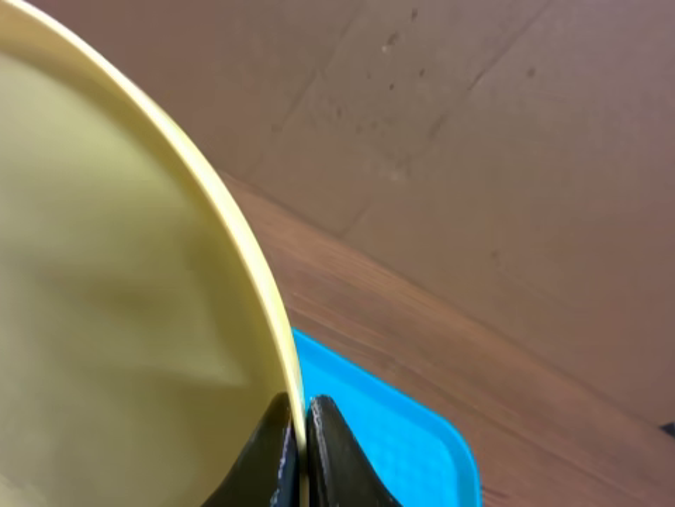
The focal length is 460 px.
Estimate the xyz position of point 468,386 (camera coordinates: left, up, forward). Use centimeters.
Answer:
(-16.0, -16.3, 57.3)

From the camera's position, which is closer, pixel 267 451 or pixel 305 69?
pixel 267 451

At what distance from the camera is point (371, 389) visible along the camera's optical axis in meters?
0.457

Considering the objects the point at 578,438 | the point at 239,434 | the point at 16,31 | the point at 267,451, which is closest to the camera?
the point at 267,451

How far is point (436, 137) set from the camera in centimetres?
52.5

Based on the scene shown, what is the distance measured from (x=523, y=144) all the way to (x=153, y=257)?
1.650 ft

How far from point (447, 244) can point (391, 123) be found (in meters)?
0.184

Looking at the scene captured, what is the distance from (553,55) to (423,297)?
0.326 meters

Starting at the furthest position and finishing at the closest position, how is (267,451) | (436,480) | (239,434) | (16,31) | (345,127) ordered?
(345,127) → (436,480) → (239,434) → (16,31) → (267,451)

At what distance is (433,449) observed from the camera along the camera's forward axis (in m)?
0.464

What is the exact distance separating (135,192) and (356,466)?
0.242 feet

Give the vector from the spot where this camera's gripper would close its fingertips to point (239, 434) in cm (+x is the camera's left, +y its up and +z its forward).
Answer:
(1.6, -0.9, 1.5)

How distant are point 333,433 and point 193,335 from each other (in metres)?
0.048

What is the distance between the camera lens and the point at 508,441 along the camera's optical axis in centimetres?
54.8

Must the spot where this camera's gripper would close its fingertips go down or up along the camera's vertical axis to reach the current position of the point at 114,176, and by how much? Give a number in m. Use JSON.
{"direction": "up", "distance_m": 0.052}

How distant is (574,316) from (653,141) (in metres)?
0.262

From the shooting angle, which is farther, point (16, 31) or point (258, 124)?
point (258, 124)

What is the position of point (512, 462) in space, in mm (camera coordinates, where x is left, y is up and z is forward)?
(-195, -234, 526)

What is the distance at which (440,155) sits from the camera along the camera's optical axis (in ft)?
1.767

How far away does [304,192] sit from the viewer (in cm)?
57.9

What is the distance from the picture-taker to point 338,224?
23.84 inches

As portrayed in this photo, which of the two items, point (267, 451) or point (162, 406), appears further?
point (162, 406)

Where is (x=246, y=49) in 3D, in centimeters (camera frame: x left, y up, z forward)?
(9.8, 21.8, 48.0)

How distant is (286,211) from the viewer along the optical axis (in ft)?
1.911

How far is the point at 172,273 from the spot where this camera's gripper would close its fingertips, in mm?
43

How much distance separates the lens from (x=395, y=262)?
0.636 m

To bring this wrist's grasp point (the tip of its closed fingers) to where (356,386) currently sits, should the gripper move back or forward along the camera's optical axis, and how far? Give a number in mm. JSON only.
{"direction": "forward", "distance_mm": 358}
